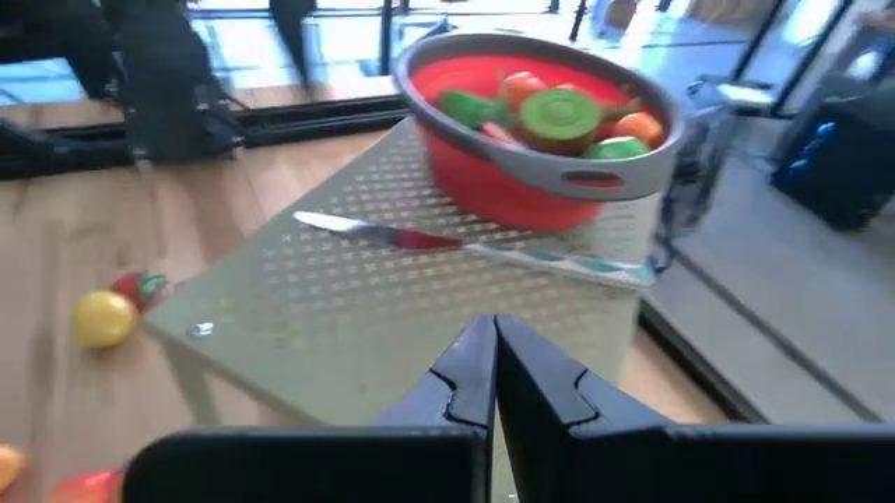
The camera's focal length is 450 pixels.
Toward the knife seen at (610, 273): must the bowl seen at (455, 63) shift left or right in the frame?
right
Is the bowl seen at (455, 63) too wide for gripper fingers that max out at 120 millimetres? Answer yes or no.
Yes.
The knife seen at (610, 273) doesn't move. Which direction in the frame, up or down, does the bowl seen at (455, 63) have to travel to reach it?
down
